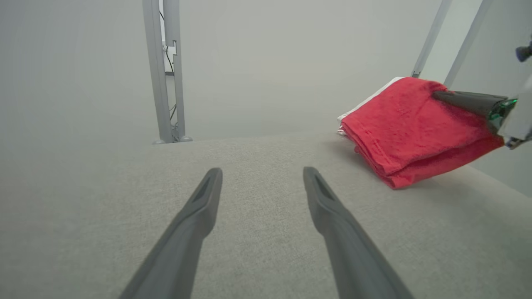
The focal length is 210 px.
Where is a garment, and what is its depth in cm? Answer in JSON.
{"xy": [418, 136], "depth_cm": 28.4}
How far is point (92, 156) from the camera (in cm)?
27.8
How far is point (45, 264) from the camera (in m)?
0.14
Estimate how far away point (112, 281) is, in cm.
13.8
